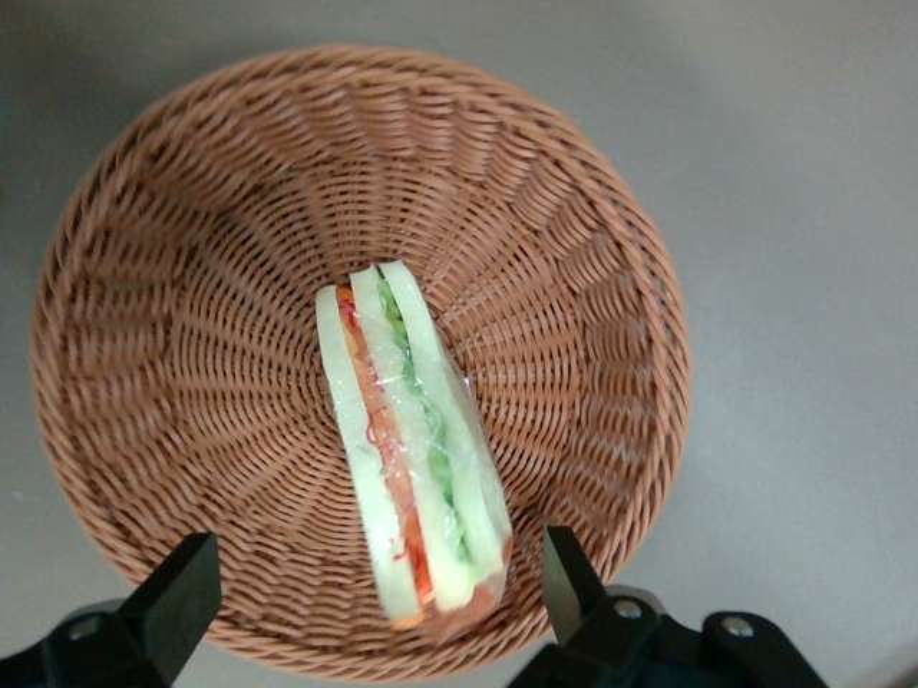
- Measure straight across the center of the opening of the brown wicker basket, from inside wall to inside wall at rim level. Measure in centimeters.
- 27.0 cm
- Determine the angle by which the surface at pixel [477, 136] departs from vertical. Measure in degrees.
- 31 deg
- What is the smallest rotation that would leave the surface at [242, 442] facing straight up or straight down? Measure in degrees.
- 3 deg
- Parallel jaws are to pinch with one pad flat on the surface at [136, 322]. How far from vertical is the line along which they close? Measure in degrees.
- 61 deg
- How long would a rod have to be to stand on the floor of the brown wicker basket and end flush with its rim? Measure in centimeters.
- 4.8 cm
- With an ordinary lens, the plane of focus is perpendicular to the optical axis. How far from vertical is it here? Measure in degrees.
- 79 deg
